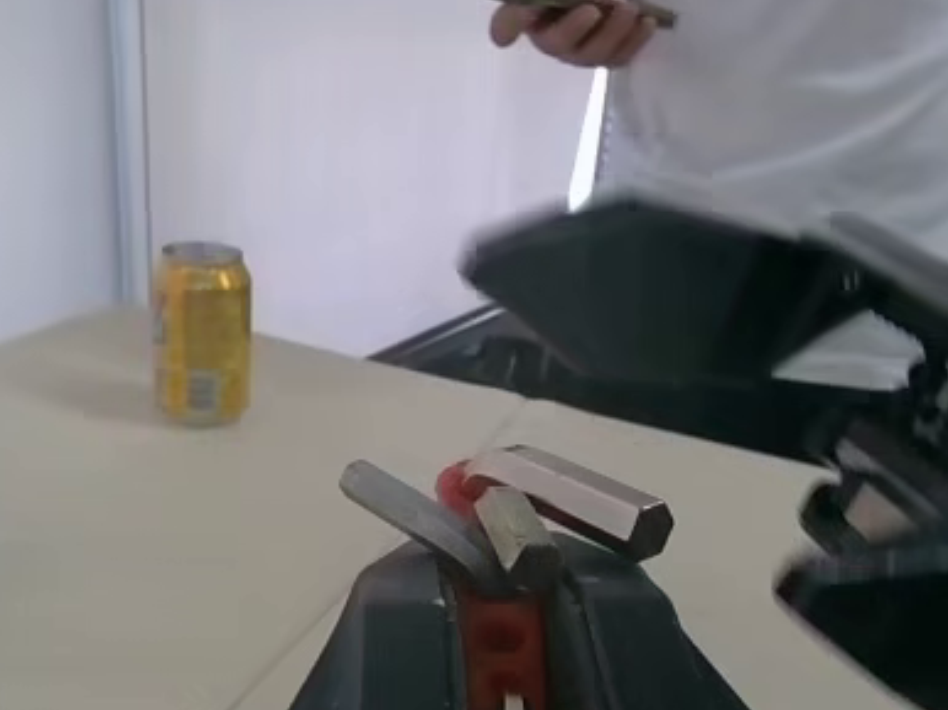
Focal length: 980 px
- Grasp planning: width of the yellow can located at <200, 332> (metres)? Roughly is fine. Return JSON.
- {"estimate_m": 0.06}
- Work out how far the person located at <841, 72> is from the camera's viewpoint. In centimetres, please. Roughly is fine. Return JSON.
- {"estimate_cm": 81}
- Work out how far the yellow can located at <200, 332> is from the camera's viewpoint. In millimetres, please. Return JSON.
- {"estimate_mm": 631}
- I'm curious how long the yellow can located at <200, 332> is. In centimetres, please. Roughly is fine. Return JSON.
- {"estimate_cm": 12}
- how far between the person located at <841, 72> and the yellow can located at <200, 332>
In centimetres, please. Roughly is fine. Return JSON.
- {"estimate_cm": 59}
